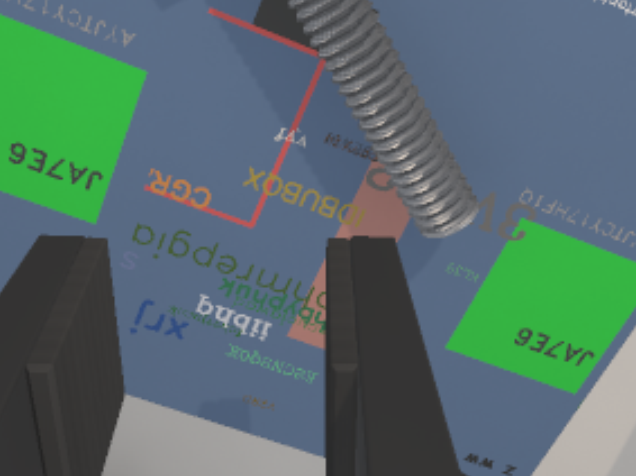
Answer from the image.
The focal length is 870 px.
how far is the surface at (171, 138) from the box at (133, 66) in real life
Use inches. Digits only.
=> 0.5
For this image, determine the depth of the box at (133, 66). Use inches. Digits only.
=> 4.9
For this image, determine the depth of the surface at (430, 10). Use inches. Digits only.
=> 4.7
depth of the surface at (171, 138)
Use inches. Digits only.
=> 5.1
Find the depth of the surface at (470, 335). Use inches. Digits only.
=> 5.8
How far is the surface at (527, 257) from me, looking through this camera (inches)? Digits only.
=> 5.5
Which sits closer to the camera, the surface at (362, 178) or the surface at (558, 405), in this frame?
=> surface at (362, 178)
